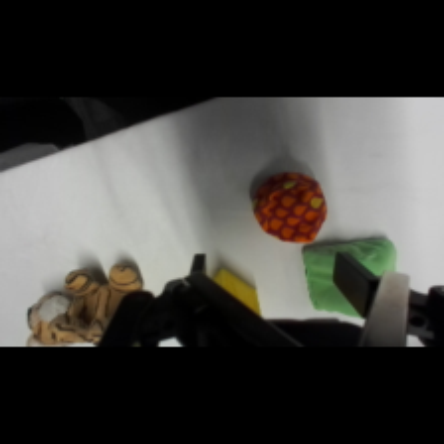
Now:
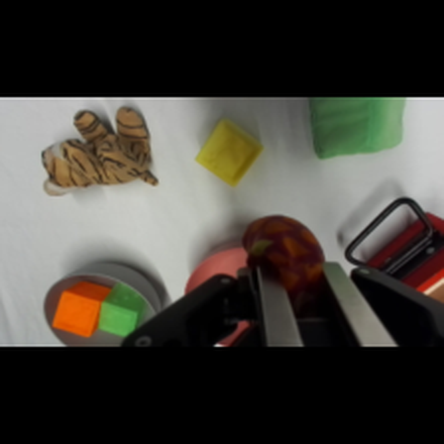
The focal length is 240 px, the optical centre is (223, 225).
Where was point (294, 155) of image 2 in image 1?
[290, 301]
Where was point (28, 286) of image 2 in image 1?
out of view
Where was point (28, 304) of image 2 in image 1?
out of view
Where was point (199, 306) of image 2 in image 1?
on the gripper
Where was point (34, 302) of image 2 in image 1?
out of view
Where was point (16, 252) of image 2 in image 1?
out of view
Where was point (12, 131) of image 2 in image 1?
out of view
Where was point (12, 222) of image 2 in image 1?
out of view
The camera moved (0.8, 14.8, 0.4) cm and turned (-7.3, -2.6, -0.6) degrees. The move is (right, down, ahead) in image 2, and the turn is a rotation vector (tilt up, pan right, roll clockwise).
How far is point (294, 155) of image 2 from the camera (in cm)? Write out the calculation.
In image 1: (290, 301)
Lens distortion: small
Without the rotation = (290, 301) rotated by (7.3, 2.6, 0.6) degrees = (299, 270)
Parallax in y = 270 - 155 = 115 px
Pixels from centre = 270 - 225 = 45 px
Depth = (focal length * move down - pixels from centre * move ahead) / parallax = (240 * 14.8 - 45 * 0.4) / 115 = (3552 - 18) / 115 = 3534 / 115 = 30.7 cm
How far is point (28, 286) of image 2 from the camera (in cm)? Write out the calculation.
In image 1: out of view, so can't triangulate
Estimated depth ≈ 42.4 cm
